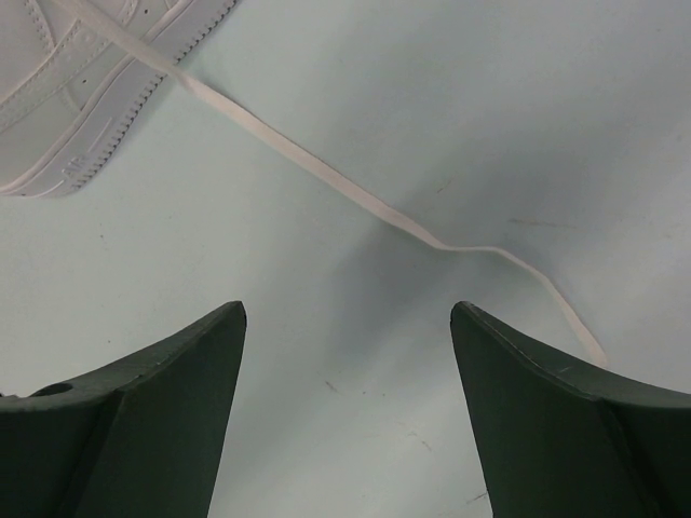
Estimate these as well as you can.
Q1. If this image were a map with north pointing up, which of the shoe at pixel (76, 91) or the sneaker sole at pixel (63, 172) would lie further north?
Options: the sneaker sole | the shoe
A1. the shoe

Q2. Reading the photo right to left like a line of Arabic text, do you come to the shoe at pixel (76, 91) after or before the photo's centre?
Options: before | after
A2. after

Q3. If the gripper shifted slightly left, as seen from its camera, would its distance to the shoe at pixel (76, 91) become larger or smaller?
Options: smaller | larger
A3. smaller

